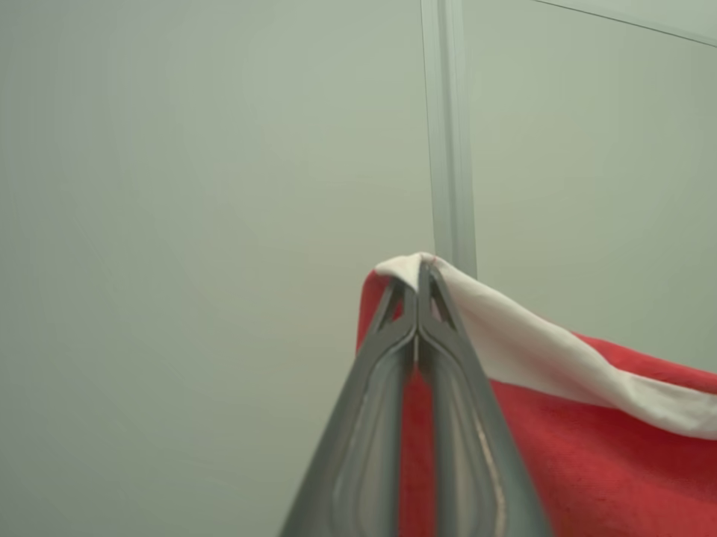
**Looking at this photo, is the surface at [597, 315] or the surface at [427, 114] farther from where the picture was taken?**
surface at [597, 315]

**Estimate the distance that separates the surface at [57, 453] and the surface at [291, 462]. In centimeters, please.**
25.8

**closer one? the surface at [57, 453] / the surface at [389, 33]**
surface at [57, 453]

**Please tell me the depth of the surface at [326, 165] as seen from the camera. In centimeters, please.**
49.7

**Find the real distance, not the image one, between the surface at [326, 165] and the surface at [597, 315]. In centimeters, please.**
54.4

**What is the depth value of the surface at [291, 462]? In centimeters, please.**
49.2

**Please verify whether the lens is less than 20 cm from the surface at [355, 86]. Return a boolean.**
false

